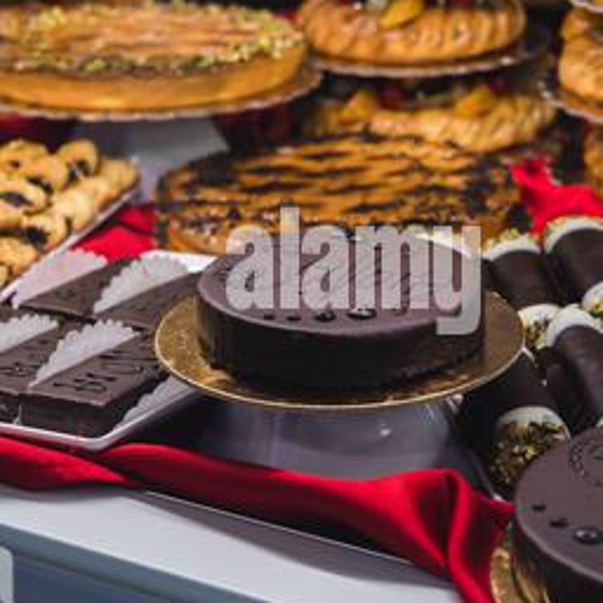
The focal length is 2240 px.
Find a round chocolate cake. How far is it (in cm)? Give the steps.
Pixel: (333, 326)
Edge pixels: (199, 323), (481, 326)
Size in the image = √((481 − 199)² + (326 − 323)²) = 282 px
Physical size ≈ 17.2 cm
Depth = focal length × physical size ÷ size in the image = 2240 × 17.2 ÷ 282 = 136.6 cm
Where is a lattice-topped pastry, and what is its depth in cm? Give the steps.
Pixel: (333, 187)
Edge pixels: (158, 201), (512, 182)
Size in the image = √((512 − 158)² + (201 − 182)²) = 355 px
Physical size ≈ 28.8 cm
Depth = focal length × physical size ÷ size in the image = 2240 × 28.8 ÷ 355 = 181.7 cm
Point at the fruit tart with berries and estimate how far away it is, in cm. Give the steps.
Pixel: (439, 111)
Edge pixels: (312, 111), (554, 111)
Size in the image = 554 − 312 = 242 px
Physical size ≈ 21.6 cm
Depth = focal length × physical size ÷ size in the image = 2240 × 21.6 ÷ 242 = 199.9 cm
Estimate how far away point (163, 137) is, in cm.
204.2
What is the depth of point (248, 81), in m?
1.900
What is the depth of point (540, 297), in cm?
157.6
